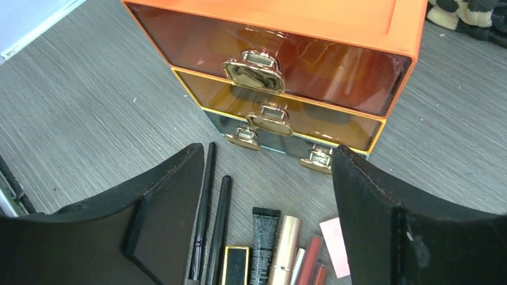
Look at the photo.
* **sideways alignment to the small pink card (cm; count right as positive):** 6
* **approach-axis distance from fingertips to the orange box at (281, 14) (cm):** 6
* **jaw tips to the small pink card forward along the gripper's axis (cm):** 3
